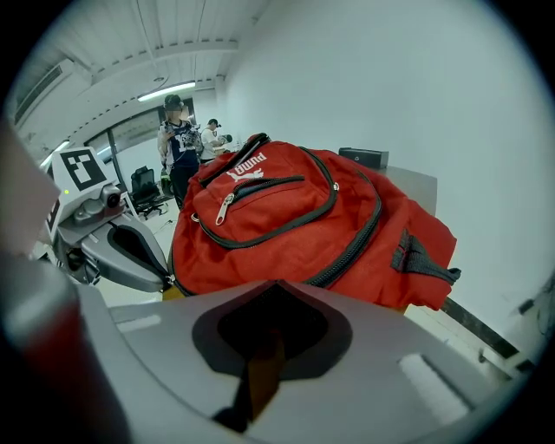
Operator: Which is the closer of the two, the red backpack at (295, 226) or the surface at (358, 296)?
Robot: The surface at (358, 296) is closer to the camera.
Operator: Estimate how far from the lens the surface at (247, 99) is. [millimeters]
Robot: 1627 mm from the camera.
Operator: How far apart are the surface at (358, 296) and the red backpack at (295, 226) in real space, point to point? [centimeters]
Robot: I get 10.4 cm.
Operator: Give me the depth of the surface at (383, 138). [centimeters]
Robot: 54.7 cm.
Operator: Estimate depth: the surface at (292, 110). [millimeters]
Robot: Looks like 1040 mm.
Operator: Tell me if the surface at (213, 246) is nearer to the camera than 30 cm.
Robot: Yep
